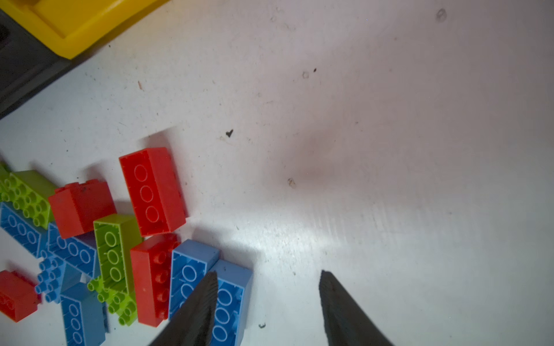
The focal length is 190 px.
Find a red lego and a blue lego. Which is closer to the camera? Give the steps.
Red lego: at (151, 178), depth ≈ 15.4 cm
Blue lego: at (81, 306), depth ≈ 19.9 cm
Depths: 15.4 < 19.9
Answer: red lego
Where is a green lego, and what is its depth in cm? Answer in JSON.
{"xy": [37, 191], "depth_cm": 20.2}
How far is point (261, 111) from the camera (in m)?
0.14
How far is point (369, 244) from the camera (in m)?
0.14
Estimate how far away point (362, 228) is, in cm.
13.5
